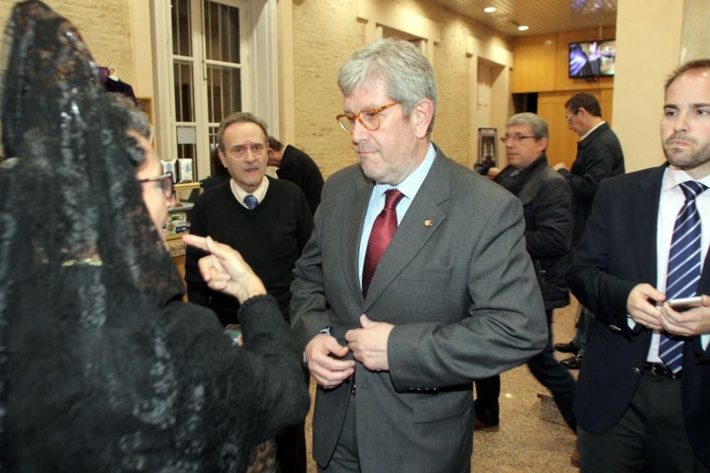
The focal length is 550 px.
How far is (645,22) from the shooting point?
5004 mm

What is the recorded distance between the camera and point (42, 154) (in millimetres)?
872

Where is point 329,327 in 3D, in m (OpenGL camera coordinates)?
(-0.08, -0.30, -1.83)

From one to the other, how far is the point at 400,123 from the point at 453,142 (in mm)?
11083

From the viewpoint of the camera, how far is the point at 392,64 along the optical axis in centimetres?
164

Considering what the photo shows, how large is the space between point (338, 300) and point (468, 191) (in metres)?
0.53

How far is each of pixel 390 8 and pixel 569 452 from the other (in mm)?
8160

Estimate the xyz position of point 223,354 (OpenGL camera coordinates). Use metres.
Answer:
(-0.24, -0.22, -1.02)

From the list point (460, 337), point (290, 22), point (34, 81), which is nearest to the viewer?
point (34, 81)

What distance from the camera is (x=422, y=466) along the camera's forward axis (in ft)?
5.28

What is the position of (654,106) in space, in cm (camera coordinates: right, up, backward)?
(274, 119, -505)

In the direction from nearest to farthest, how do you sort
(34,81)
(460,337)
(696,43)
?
(34,81)
(460,337)
(696,43)

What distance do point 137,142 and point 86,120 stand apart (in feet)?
0.49

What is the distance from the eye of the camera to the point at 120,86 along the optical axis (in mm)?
4438

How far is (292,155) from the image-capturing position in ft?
17.9

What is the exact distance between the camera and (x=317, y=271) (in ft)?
6.60

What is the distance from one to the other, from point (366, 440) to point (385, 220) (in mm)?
664

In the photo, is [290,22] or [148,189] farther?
[290,22]

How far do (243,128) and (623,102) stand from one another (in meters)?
3.87

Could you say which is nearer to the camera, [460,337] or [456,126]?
[460,337]

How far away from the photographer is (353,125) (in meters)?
1.76

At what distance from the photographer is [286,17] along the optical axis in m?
7.14

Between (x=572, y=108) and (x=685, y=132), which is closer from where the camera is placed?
(x=685, y=132)
